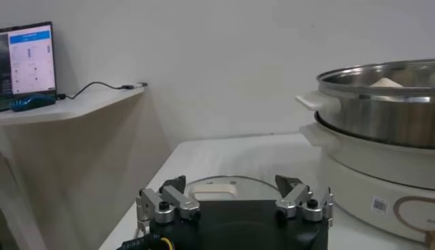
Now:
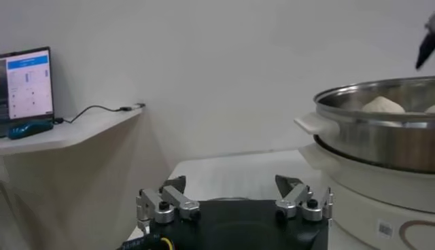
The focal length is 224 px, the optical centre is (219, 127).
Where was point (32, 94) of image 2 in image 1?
[35, 69]
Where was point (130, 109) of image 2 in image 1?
[133, 87]
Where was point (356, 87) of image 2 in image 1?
[360, 69]
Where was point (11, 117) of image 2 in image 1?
[14, 92]
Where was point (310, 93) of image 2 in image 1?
[314, 76]
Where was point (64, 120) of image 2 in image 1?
[66, 96]
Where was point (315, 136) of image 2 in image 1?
[316, 113]
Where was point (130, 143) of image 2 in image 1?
[131, 122]
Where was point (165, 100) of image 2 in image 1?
[167, 79]
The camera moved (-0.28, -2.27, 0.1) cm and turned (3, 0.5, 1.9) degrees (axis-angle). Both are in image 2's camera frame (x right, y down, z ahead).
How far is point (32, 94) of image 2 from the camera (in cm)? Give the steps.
In image 1: (35, 69)
Lens distortion: small
Corrected for the turn = (35, 69) rotated by (-3, -0.5, -1.9) degrees = (32, 87)
Parallax in y = 87 − 94 = -7 px, too small to triangulate
Estimated depth ≈ 75.3 cm
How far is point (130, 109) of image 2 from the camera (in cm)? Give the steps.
In image 1: (133, 87)
Lens distortion: small
Corrected for the turn = (133, 87) rotated by (-3, -0.5, -1.9) degrees = (130, 102)
Parallax in y = 102 − 109 = -7 px, too small to triangulate
Estimated depth ≈ 71.7 cm
